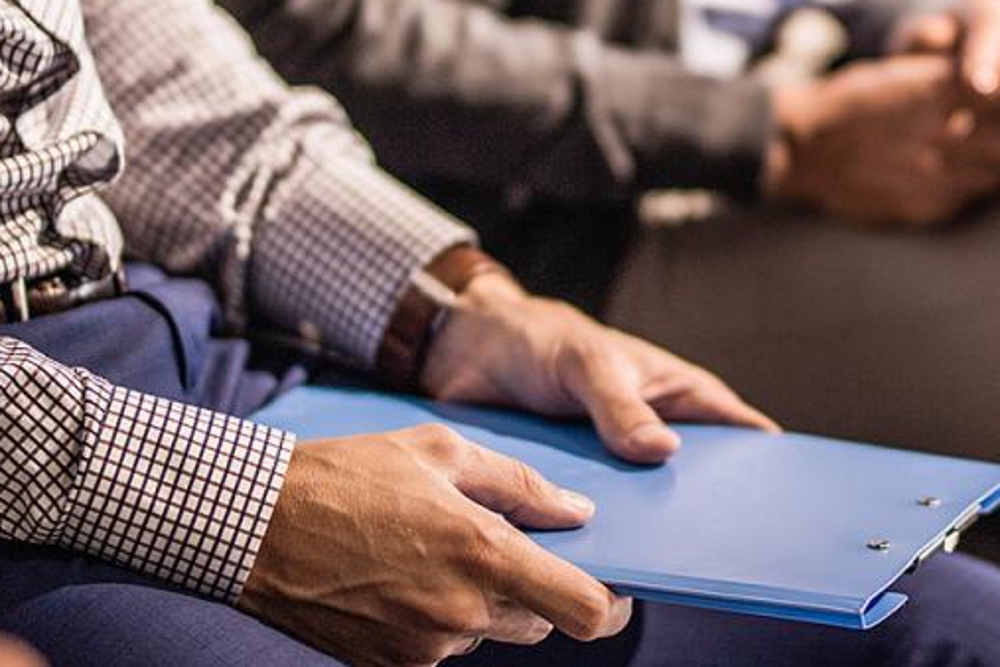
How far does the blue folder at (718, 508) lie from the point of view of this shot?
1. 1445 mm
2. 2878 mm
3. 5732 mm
1.

